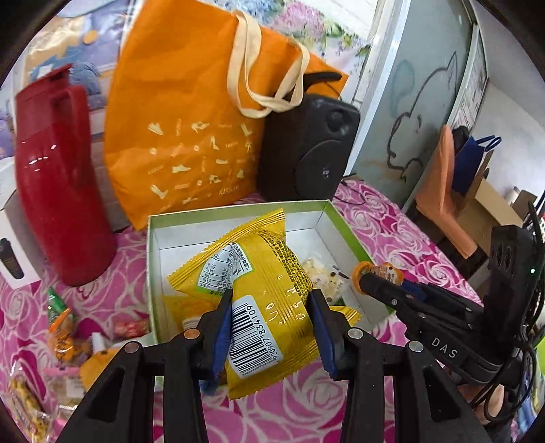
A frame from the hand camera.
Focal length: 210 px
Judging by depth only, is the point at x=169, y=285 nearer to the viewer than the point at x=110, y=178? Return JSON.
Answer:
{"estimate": false}
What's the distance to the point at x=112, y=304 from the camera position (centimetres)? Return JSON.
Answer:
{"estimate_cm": 20.4}
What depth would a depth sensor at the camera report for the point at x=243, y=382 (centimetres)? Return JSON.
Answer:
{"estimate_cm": 9.5}
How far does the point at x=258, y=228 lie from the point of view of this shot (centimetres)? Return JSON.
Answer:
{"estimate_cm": 14.1}
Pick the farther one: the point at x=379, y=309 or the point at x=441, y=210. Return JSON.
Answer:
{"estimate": "point at x=441, y=210"}
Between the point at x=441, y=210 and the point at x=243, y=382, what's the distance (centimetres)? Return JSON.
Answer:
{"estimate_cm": 105.8}
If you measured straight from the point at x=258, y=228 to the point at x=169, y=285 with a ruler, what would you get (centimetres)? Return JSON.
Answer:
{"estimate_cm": 17.9}
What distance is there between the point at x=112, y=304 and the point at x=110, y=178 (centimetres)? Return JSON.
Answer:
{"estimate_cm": 15.9}
